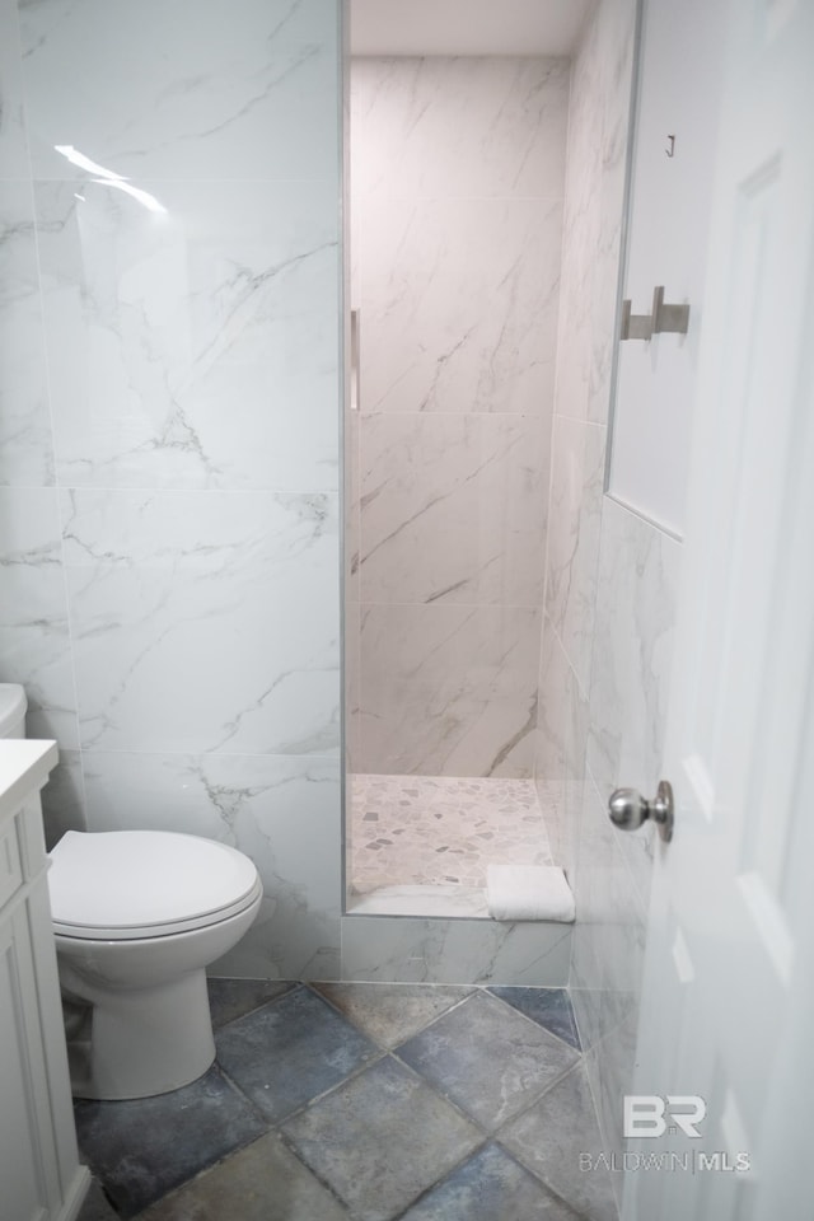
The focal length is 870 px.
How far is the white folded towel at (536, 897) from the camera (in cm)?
215.0
